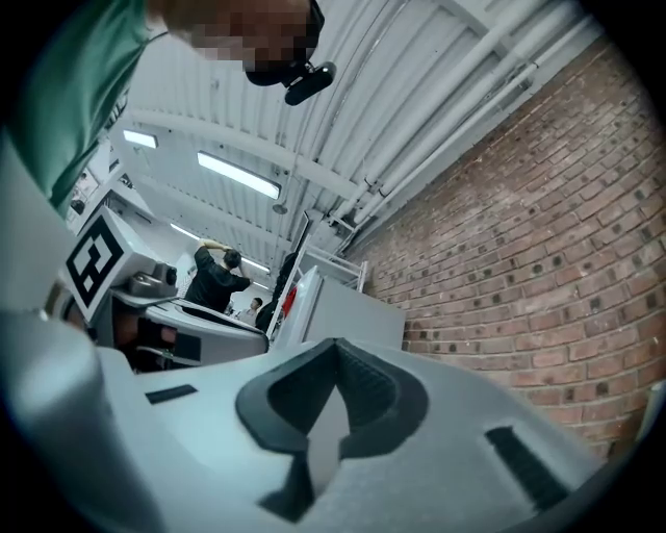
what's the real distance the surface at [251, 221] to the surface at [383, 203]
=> 2816 mm
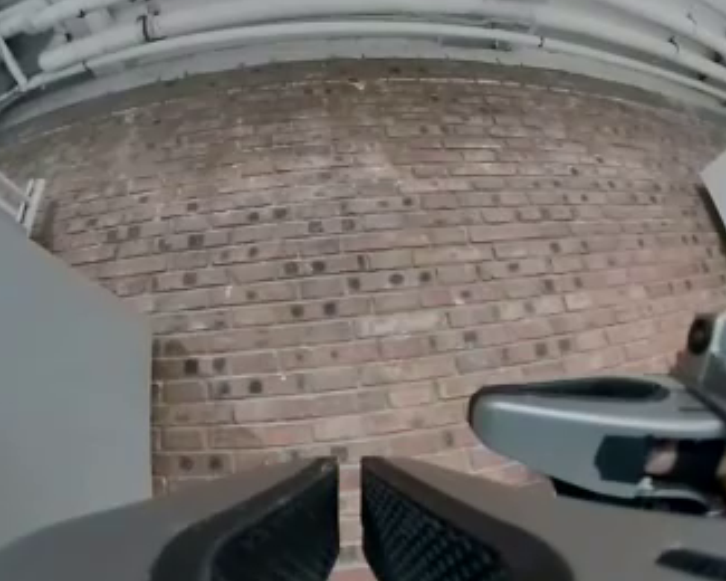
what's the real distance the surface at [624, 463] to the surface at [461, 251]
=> 875 mm
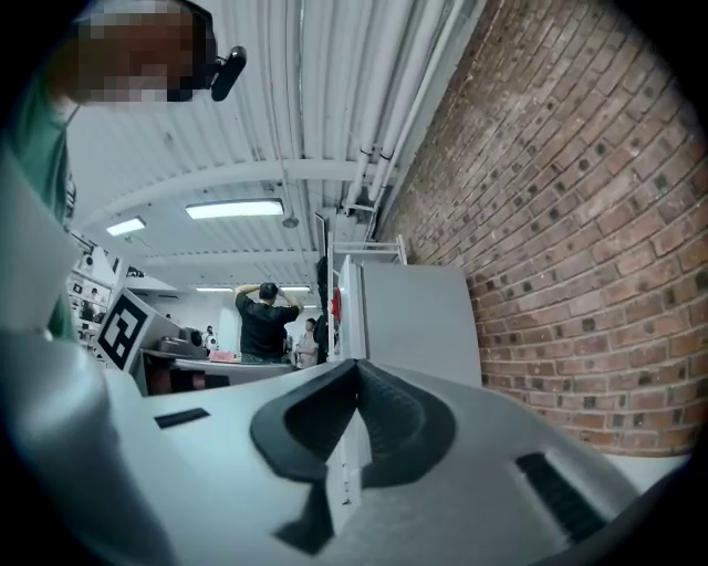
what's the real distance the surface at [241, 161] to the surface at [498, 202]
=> 2246 mm
